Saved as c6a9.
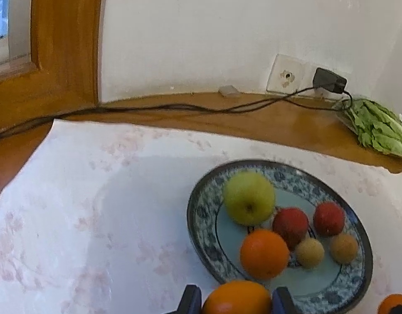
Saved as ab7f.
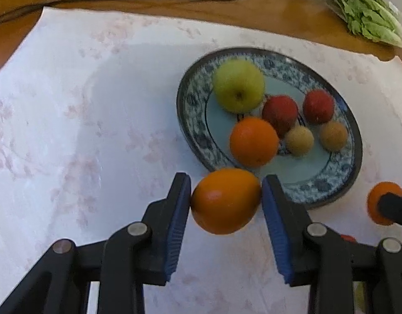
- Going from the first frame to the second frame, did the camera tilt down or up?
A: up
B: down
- B
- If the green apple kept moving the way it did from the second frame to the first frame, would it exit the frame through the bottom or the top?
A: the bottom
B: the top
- A
